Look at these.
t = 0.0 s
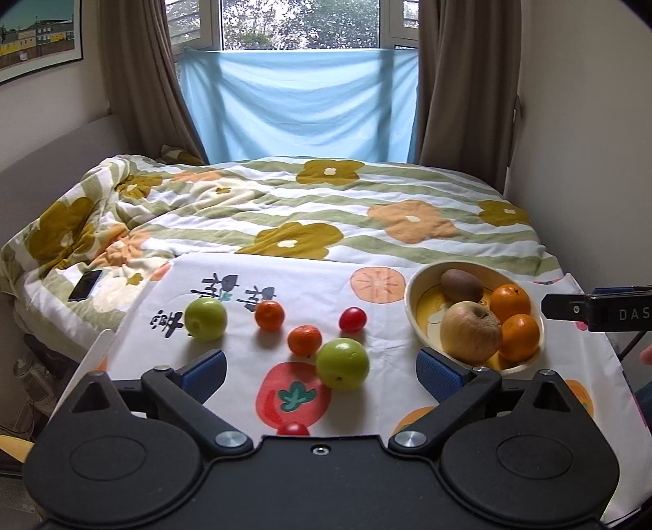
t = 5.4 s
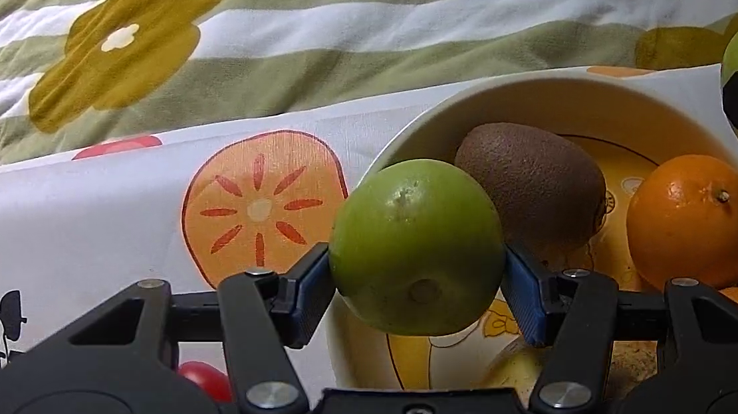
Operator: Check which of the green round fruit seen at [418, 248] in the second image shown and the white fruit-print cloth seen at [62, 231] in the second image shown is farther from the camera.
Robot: the white fruit-print cloth
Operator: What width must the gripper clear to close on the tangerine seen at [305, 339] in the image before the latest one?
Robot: Around 3.8cm across.
